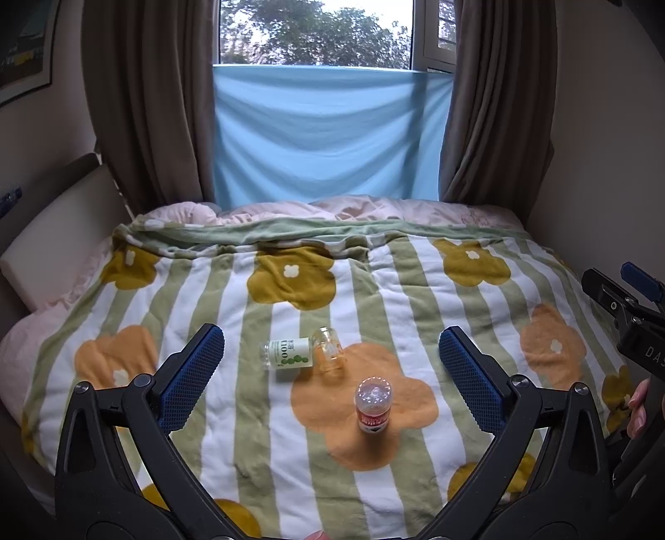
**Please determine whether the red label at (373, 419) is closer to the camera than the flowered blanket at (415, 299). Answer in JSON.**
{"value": true}

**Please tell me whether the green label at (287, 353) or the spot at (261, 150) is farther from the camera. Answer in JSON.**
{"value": "spot at (261, 150)"}

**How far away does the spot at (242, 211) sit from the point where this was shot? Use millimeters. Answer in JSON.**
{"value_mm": 875}

